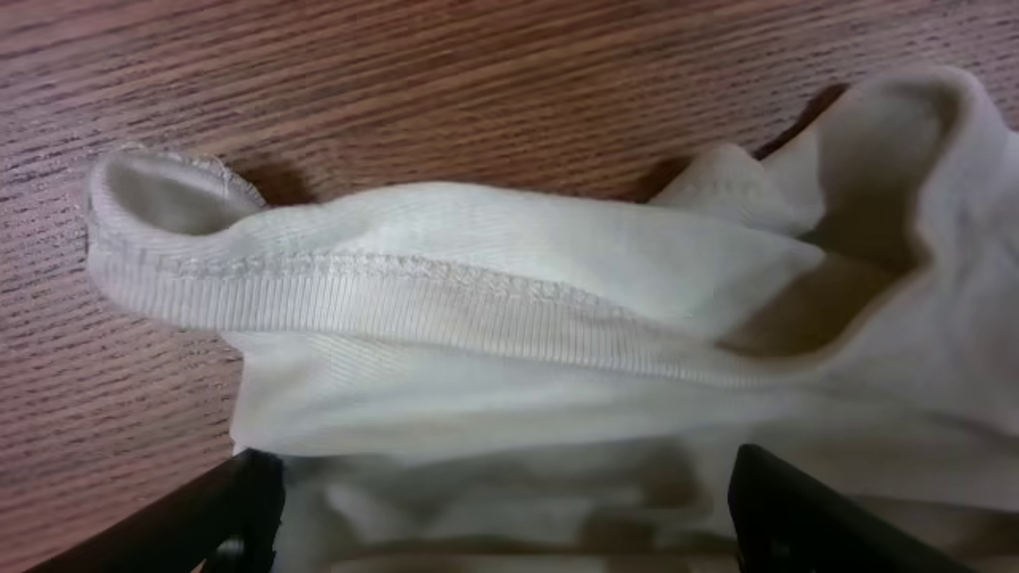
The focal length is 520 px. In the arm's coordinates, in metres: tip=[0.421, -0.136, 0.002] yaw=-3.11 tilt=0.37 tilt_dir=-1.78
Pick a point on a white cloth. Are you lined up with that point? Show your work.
White cloth: pixel (529, 350)
Where the gripper would land: (502, 455)
Gap right in the picture ~ 0.004 m
Gap up in the picture ~ 0.023 m
Picture right, in the arm's axes = (cos(yaw), sin(yaw)) = (cos(-3.11), sin(-3.11)) = (-1.000, -0.032)
Picture up, in the arm's axes = (-sin(yaw), cos(yaw)) = (0.032, -1.000)
Move = gap right * picture right + gap up * picture up = 0.004 * (-1.000, -0.032) + 0.023 * (0.032, -1.000) = (-0.003, -0.023) m
Goal = tip + move = (0.421, -0.136) + (-0.003, -0.023) = (0.418, -0.159) m
Length of the move = sqrt((-0.003)**2 + (-0.023)**2) = 0.023 m
Lined up (within 0.02 m)? 0.023 >= 0.02, so no
